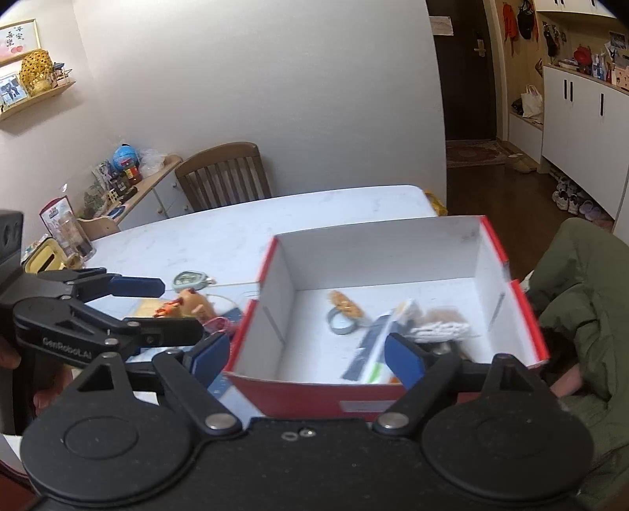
Q: What's the depth of the wooden chair at pixel 224,177 in this frame?
A. 2.68 metres
B. 0.64 metres
C. 0.31 metres
D. 1.31 metres
A: D
Q: hey which is further back, pixel 415,153 or pixel 447,126
A. pixel 415,153
B. pixel 447,126
A: B
Q: Identify whichever of pixel 466,159 and pixel 495,201 lies farther from the camera.
A. pixel 495,201
B. pixel 466,159
A: B
Q: Give the depth of pixel 466,240 relative to the camera.
A. 0.12 metres
B. 0.17 metres
C. 0.33 metres
D. 0.24 metres
A: C
Q: Looking at this photo, what's the depth of pixel 349,167?
A. 1.28 metres
B. 0.60 metres
A: A
Q: How far away does pixel 442,224 sit from the point where this was shot?
A. 0.33 metres
B. 0.53 metres
C. 0.87 metres
A: A
